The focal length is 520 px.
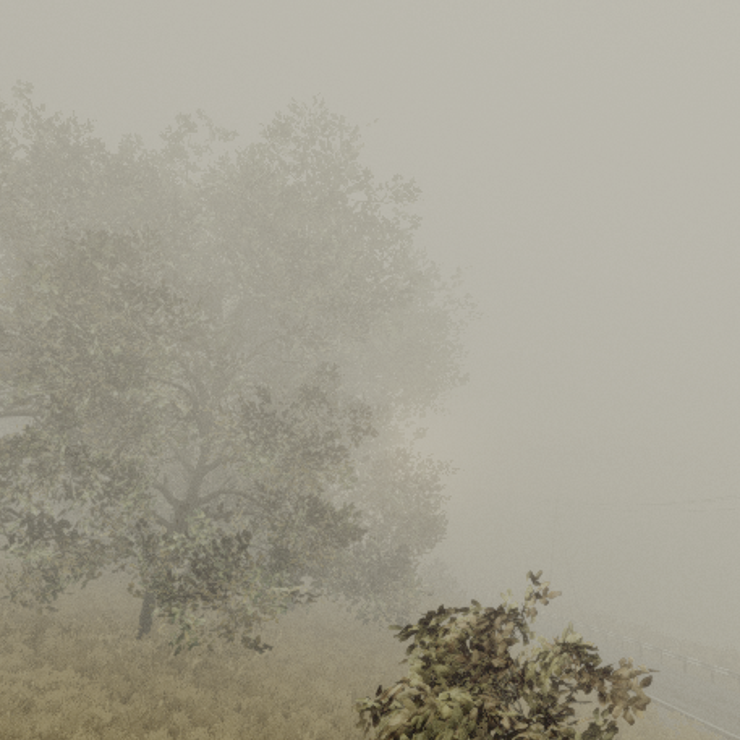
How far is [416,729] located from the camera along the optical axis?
5.20 metres

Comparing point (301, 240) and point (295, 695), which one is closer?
point (295, 695)

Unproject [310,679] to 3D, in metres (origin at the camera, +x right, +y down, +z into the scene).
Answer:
(-1.60, 8.54, 14.69)

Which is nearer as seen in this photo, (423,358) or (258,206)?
(258,206)

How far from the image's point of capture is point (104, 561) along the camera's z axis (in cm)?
1504

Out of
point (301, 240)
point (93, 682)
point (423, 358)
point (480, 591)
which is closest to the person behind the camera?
point (93, 682)

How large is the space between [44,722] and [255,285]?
11.5 meters

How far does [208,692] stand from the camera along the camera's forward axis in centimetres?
1175

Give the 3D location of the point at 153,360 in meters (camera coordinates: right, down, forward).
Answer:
(-6.11, -0.32, 15.20)

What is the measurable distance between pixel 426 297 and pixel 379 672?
1814cm

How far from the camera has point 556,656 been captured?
6358mm

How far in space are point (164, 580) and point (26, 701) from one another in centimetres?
336

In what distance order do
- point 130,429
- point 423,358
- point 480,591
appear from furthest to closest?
point 480,591, point 423,358, point 130,429

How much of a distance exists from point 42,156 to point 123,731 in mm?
15103

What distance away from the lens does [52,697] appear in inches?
384

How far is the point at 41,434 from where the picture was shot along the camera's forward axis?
1283 cm

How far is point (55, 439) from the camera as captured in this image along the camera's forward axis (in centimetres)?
1300

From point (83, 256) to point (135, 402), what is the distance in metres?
4.51

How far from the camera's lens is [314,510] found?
1498 cm

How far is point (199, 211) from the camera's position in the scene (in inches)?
660

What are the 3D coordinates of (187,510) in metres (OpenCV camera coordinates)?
(-5.75, 4.44, 17.04)
